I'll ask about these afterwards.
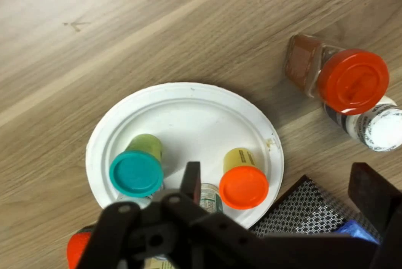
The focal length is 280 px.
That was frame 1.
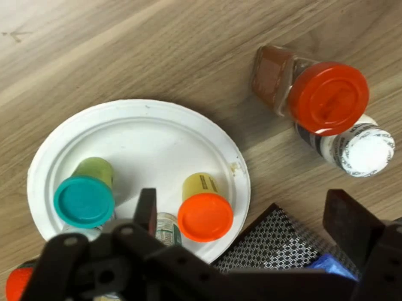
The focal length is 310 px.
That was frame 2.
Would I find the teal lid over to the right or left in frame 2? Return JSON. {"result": "left"}
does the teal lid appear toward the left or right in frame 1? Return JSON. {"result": "left"}
